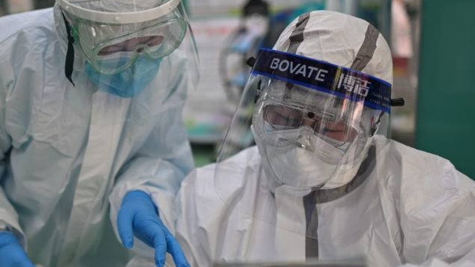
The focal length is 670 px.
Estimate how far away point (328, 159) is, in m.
0.985
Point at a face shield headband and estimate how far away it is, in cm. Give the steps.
Pixel: (324, 78)
Edge pixels: (256, 60), (390, 97)
Apparent size = √((390 - 256)² + (97 - 60)²) = 139 px
True size ≈ 20.1 cm
Depth = focal length × true size / apparent size = 670 × 20.1 / 139 = 96.9 cm
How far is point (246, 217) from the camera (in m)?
1.075
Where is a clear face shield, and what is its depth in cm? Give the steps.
Pixel: (306, 120)
Edge pixels: (225, 138), (390, 103)
Apparent size = √((390 - 225)² + (138 - 103)²) = 169 px
True size ≈ 25.0 cm
Depth = focal length × true size / apparent size = 670 × 25.0 / 169 = 99.1 cm
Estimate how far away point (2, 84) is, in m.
1.139
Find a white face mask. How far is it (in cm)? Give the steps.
Pixel: (311, 164)
Edge pixels: (262, 159), (360, 164)
Apparent size = √((360 - 262)² + (164 - 159)²) = 98 px
True size ≈ 14.6 cm
Depth = focal length × true size / apparent size = 670 × 14.6 / 98 = 99.8 cm
